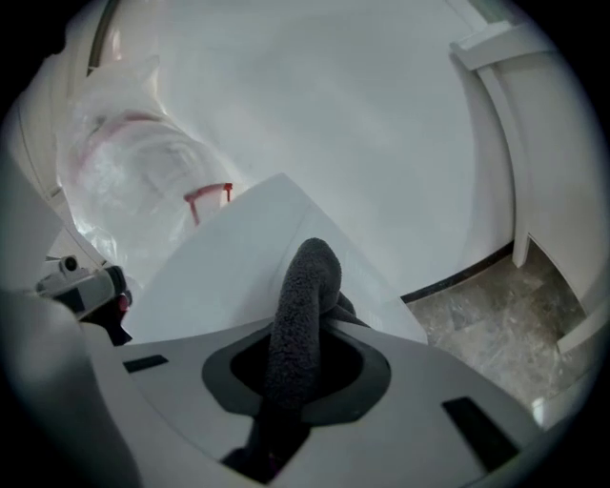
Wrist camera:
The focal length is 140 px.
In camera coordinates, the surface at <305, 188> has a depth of 0.428 m.
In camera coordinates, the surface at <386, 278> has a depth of 0.566 m.
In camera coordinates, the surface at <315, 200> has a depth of 0.446 m.
